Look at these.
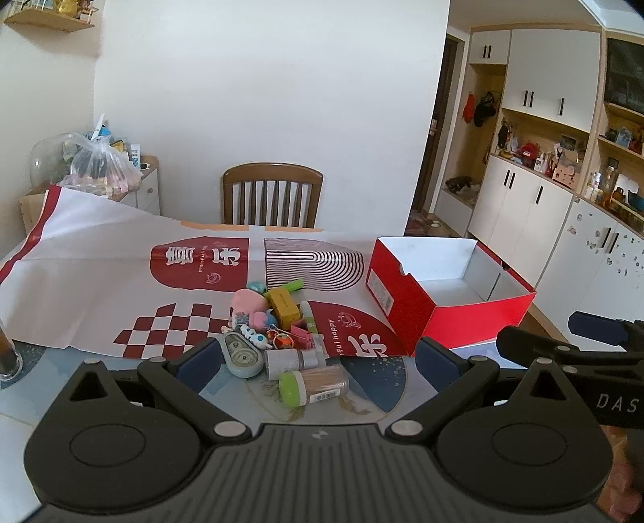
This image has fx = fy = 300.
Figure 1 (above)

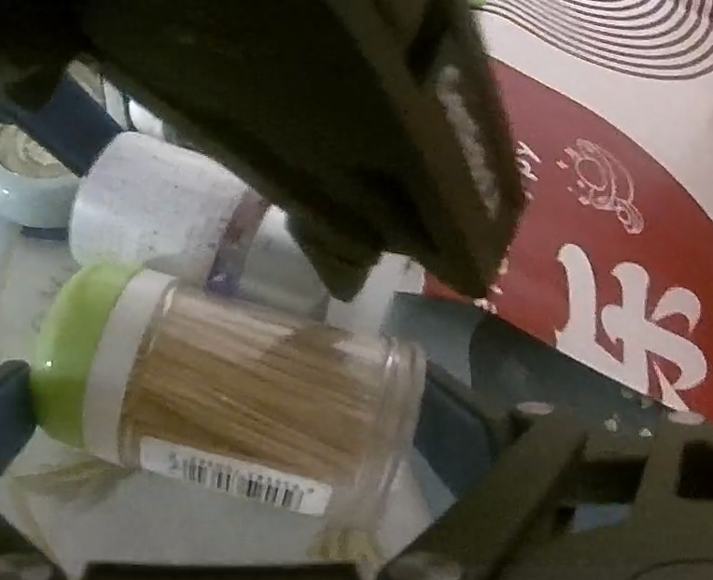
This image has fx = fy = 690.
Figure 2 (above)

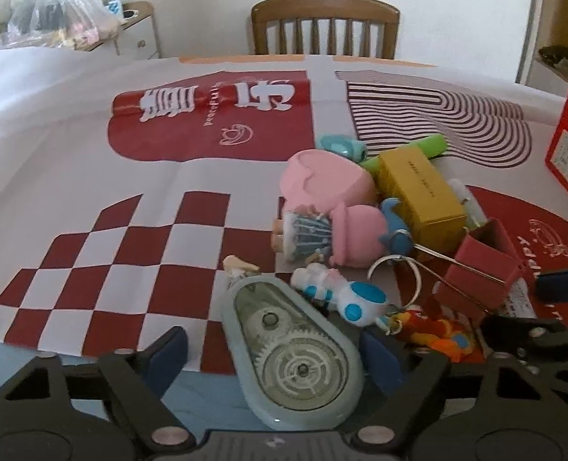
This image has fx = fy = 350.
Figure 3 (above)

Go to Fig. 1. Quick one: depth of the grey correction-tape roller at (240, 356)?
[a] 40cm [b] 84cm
a
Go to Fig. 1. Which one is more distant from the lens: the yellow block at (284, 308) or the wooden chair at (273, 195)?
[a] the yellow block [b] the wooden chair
b
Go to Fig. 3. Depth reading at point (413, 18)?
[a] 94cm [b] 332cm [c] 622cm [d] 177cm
a
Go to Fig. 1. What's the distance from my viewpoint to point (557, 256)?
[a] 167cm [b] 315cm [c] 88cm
a
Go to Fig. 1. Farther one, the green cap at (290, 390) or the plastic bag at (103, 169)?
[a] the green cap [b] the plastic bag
b
